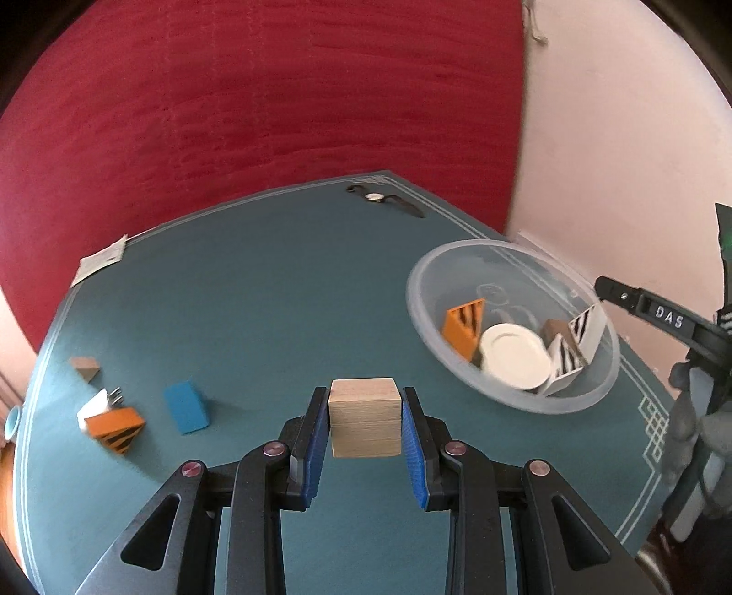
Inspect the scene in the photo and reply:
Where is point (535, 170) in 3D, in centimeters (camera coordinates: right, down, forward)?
(53.4, -48.2, 69.2)

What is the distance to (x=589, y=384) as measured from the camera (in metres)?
0.19

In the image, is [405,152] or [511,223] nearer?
[405,152]

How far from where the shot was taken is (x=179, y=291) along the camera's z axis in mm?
292

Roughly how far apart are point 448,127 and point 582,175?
40.7 cm

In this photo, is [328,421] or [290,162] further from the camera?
[290,162]

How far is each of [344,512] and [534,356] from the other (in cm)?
18.1

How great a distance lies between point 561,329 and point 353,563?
0.855 feet

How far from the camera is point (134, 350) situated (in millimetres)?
224

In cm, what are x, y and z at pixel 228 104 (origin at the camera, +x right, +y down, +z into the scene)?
(-27.5, -42.5, 37.8)

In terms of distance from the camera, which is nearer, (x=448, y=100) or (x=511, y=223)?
(x=448, y=100)

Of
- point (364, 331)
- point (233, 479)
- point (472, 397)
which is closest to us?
point (233, 479)

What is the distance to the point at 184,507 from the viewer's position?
1.85 inches

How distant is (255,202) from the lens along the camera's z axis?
1.575 ft

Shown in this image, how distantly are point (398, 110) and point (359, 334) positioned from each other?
22.41 inches

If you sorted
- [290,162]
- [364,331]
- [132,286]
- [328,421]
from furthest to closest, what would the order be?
[290,162]
[132,286]
[364,331]
[328,421]

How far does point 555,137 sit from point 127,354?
105.6cm

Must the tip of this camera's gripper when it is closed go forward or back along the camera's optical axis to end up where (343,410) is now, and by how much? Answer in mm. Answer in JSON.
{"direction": "back", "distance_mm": 22}

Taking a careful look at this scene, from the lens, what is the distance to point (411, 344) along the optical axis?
0.777 feet

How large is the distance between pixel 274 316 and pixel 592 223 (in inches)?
32.95

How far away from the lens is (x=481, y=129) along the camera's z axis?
606 millimetres

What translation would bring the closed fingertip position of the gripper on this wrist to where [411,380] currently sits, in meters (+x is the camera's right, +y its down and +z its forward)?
(0.033, 0.010, 0.081)

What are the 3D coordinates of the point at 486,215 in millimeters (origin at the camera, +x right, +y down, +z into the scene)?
(384, -346, 815)

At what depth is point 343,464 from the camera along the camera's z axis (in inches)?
6.47

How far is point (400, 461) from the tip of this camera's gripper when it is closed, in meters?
0.07

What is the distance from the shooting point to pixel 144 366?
21.1 centimetres

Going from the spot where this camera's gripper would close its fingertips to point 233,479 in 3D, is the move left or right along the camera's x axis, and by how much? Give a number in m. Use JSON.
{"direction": "left", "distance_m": 0.039}
